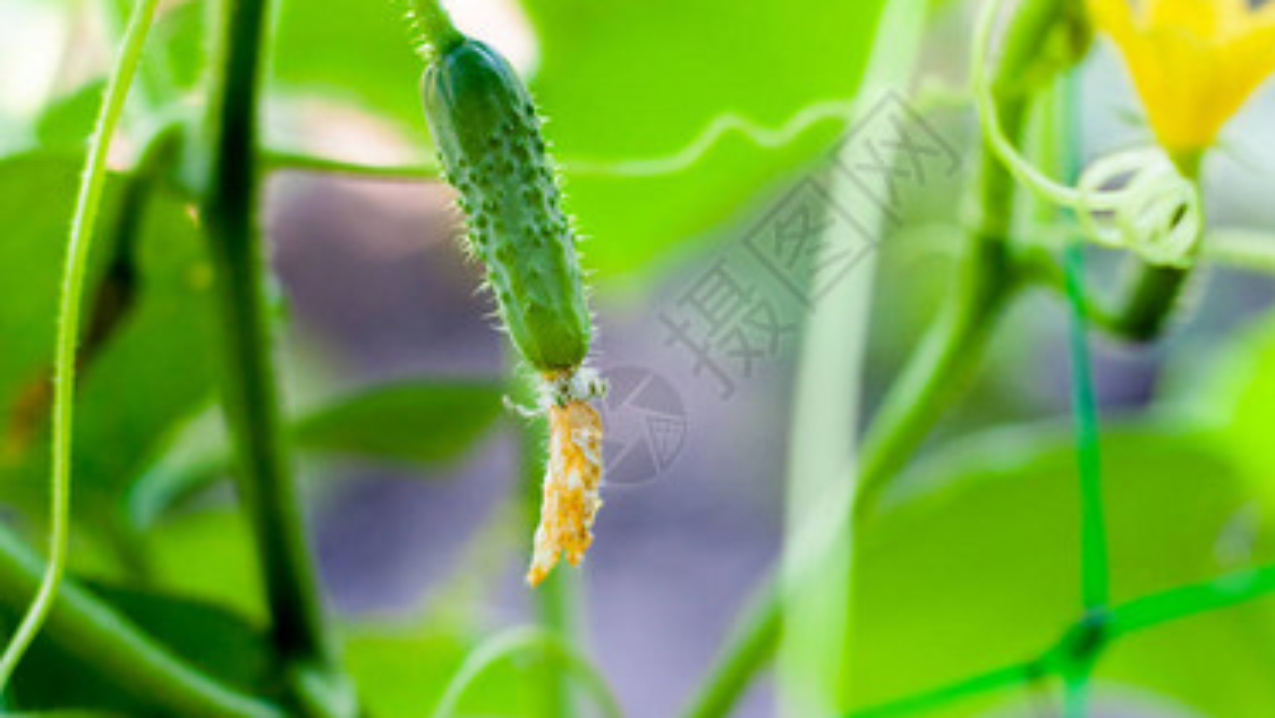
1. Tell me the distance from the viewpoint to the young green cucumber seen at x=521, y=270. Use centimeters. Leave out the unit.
28.3
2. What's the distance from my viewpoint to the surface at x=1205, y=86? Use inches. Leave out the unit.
13.0
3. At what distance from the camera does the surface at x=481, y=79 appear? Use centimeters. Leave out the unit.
28.2
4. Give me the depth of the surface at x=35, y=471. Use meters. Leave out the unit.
0.397
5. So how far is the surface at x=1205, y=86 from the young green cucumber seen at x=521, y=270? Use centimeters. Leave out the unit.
9.8
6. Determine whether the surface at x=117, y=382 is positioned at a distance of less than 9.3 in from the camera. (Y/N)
N
